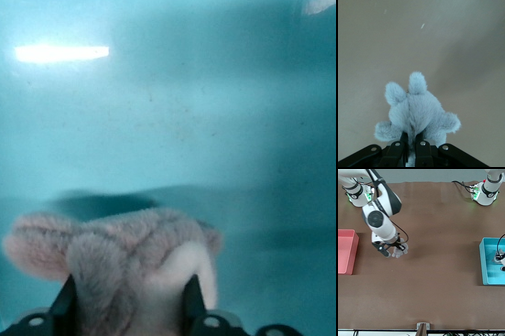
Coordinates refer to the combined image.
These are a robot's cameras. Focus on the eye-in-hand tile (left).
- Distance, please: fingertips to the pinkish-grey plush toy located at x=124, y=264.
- 1.5 in.
